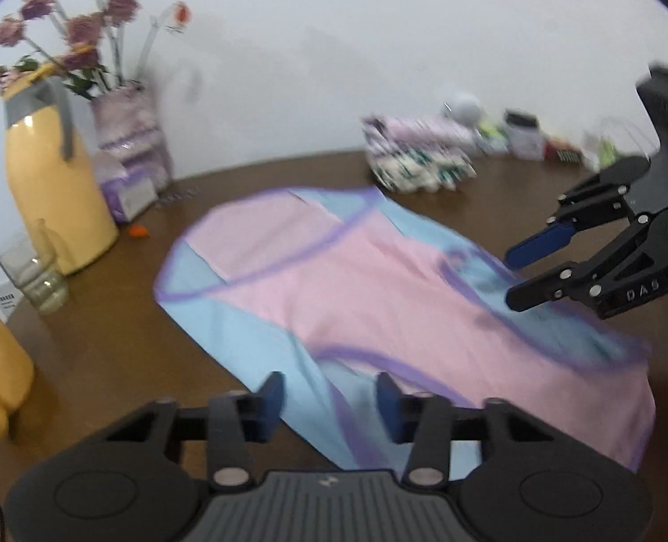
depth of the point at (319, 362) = 0.23 meters.
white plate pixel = Not in frame.
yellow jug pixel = (58, 193)
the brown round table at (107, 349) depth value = 0.25 meters.
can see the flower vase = Yes.
